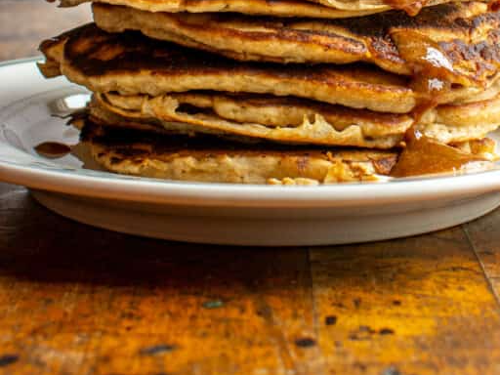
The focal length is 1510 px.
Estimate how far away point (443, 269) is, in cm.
39.8
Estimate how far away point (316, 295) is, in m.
0.380
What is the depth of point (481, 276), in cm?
39.5
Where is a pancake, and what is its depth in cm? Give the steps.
Location: (223, 75)
Edges: (43, 52), (495, 92)
Size in pixels = √((495 − 43)² + (92 − 52)²) = 454 px
True size ≈ 12.9 cm
Depth = focal length × true size / size in pixels = 1510 × 12.9 / 454 = 42.9 cm
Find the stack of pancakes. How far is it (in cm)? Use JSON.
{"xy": [287, 55], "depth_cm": 42.3}
